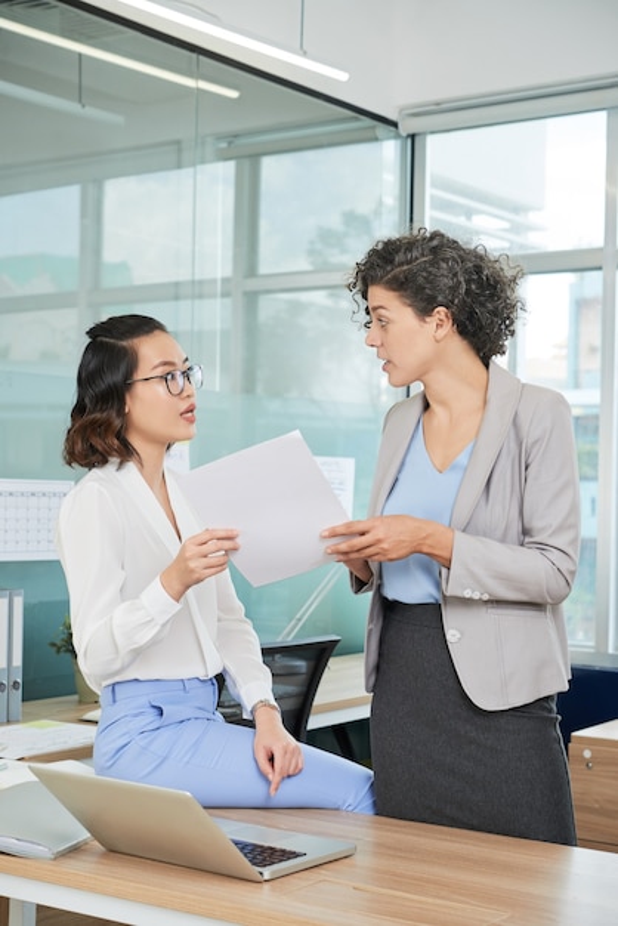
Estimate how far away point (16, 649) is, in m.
3.814
